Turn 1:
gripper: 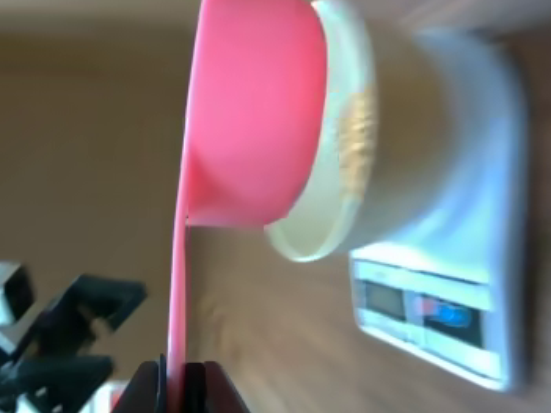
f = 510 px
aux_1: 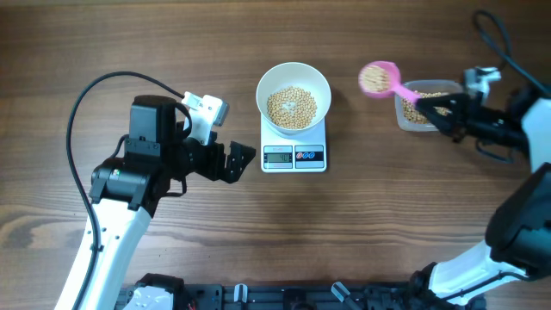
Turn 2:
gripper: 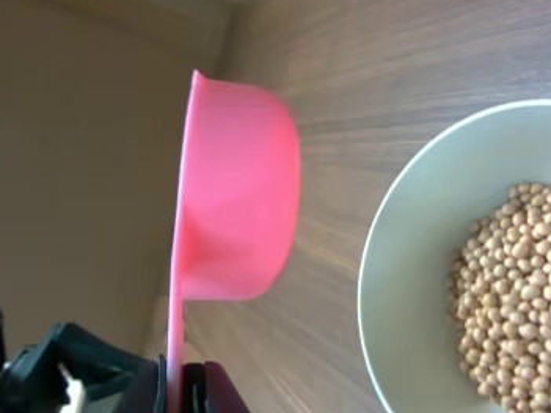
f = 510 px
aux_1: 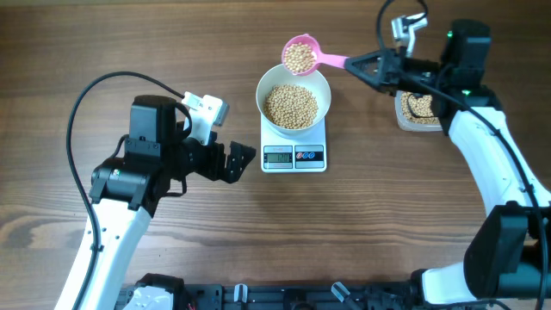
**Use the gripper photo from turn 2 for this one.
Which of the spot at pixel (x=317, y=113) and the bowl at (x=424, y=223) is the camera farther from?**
the spot at pixel (x=317, y=113)

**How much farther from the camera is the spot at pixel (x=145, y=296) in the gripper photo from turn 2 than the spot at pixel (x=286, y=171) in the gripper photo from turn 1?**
86.9 cm

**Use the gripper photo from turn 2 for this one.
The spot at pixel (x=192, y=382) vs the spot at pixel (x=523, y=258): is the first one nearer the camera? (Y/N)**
Y

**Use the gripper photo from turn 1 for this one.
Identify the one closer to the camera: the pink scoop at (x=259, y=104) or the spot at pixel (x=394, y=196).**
the pink scoop at (x=259, y=104)

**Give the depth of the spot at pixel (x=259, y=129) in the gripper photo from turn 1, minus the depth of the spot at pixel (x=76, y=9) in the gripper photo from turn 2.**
-73.7 cm

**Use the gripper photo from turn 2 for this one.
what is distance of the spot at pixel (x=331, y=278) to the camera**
roughly 51.5 cm

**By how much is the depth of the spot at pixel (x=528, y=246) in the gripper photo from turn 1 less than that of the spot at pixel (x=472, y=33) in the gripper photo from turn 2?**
11.9 cm

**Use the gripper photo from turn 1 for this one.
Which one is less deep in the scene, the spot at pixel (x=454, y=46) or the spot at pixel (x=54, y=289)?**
the spot at pixel (x=454, y=46)

